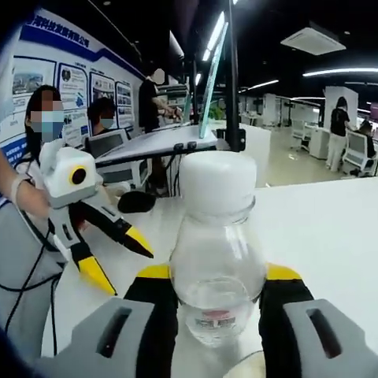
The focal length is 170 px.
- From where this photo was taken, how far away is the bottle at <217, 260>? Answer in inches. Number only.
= 2.5
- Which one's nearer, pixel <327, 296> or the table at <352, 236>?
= pixel <327, 296>
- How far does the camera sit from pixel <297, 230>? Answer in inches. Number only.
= 10.0
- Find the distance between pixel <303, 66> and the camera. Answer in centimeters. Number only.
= 263.9
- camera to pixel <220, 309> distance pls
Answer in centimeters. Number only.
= 6.5
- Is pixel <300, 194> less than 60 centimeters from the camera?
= yes
